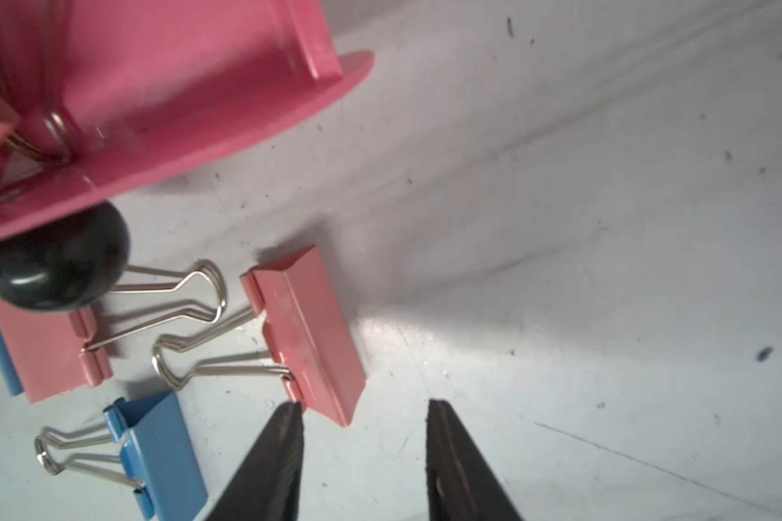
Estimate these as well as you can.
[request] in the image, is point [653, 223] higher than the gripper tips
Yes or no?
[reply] yes
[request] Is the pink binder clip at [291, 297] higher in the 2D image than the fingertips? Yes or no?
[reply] yes
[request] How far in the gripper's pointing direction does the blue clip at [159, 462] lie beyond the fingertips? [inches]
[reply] 0.9
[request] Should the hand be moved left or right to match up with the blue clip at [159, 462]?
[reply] left
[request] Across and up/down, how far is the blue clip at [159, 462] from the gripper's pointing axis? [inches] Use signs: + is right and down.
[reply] [-3.1, 2.1]
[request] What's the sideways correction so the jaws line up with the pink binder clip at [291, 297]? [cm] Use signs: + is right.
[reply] -2.4
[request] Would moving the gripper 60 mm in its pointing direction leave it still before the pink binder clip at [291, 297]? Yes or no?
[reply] no
